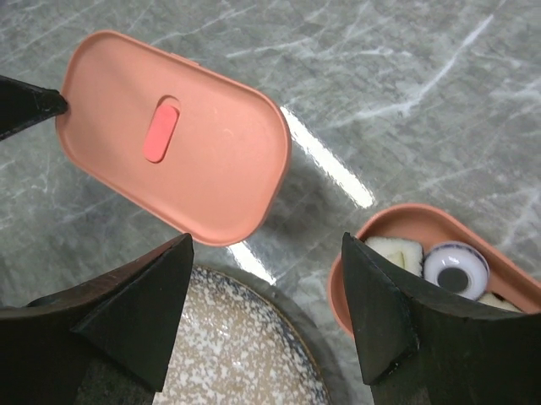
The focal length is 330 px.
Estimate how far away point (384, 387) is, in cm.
8.8
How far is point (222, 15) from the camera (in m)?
0.332
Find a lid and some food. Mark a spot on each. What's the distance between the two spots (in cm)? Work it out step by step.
Lid: at (181, 138), depth ≈ 21.9 cm
Food: at (402, 252), depth ≈ 22.9 cm
Difference in the image plane ≈ 16.9 cm
Depth difference = 22.9 − 21.9 = 1.0 cm
Total distance = √(difference in the image plane² + depth difference²) = √(16.9² + 1.0²) = 16.9 cm
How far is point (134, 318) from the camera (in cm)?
9.1
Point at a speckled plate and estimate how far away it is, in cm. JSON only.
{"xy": [239, 353], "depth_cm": 27.2}
